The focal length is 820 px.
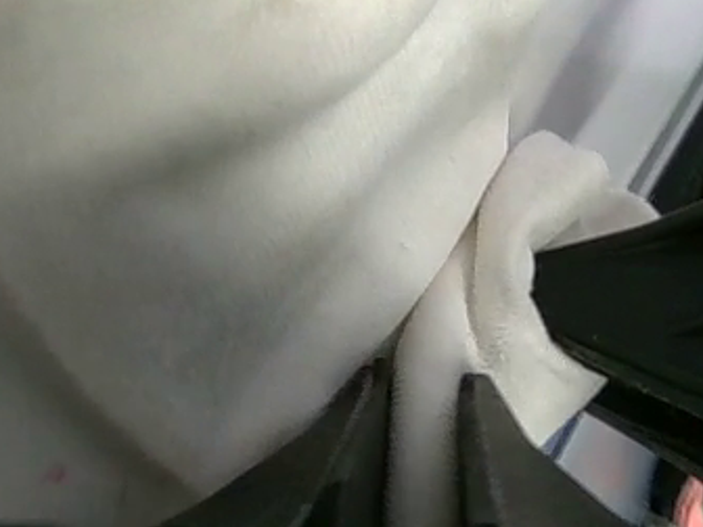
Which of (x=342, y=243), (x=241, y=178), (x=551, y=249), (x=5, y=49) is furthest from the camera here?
(x=551, y=249)

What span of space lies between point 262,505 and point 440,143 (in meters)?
0.08

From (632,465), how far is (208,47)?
525mm

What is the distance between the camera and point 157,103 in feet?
0.31

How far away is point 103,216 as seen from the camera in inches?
3.67

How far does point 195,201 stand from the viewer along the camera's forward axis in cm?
10.4

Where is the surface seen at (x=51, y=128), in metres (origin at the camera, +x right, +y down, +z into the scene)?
(-0.029, -0.013, 0.084)

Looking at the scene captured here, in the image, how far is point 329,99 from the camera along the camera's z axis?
0.12 meters

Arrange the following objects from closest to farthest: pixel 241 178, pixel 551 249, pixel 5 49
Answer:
1. pixel 5 49
2. pixel 241 178
3. pixel 551 249

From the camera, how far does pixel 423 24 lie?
0.13 m

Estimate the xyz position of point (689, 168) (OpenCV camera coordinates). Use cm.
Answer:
(14.2, -4.0, 33.1)

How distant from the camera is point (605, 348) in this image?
0.14 metres

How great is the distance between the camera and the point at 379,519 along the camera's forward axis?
0.12 m

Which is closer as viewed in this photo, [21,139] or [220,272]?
[21,139]

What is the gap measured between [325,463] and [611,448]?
1.211ft

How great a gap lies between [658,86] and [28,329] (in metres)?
0.25

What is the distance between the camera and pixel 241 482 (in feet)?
0.31

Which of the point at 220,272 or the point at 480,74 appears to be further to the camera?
the point at 480,74

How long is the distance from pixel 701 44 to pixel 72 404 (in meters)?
0.30

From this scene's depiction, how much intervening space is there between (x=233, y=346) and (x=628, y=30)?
0.17 metres

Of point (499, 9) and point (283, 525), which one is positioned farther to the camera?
point (499, 9)

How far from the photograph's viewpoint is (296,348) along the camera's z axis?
0.434ft

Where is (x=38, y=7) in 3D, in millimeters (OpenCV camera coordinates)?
(-28, -23, 79)
